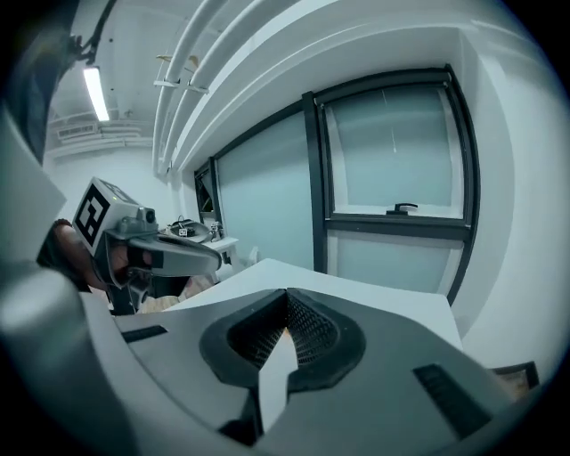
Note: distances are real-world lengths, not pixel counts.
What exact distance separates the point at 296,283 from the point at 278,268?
0.472ft

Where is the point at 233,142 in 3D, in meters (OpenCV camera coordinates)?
(-0.615, -0.972, 1.380)

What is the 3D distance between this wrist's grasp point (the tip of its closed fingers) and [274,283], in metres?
0.437

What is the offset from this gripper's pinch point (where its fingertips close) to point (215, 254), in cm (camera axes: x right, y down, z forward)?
(-7.7, -1.9, 4.2)

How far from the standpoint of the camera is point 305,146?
0.902 meters

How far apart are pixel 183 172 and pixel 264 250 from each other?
94.67 inches

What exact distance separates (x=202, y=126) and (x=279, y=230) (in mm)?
1521

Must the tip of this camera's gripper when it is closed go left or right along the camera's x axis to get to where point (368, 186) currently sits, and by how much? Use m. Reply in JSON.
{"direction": "right", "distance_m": 0.499}

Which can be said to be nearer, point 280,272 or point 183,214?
point 280,272

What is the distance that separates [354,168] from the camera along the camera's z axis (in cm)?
74.2

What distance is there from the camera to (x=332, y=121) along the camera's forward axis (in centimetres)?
73.2

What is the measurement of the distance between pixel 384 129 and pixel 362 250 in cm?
75.5

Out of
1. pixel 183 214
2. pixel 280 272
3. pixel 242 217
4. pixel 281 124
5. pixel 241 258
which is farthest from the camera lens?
pixel 183 214

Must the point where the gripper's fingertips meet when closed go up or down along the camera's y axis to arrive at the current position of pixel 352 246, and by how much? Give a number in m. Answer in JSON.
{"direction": "down", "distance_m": 0.087}

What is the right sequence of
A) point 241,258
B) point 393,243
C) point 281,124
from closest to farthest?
point 393,243 → point 281,124 → point 241,258

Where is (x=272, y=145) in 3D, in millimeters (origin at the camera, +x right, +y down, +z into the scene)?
(-125, -711, 1090)

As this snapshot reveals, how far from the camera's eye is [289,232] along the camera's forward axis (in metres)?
1.168

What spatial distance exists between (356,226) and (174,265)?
845 mm

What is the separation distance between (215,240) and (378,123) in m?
1.428

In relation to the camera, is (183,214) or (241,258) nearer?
(241,258)

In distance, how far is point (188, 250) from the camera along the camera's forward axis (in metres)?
0.126

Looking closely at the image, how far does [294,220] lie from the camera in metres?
1.109

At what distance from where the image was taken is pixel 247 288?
1.578ft

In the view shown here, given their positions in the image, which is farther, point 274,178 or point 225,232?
point 225,232

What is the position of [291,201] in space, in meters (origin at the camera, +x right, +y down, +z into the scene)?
(0.045, -0.195, 1.088)

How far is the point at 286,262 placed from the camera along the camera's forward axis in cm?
127.6

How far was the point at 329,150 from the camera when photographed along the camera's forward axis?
2.584 feet
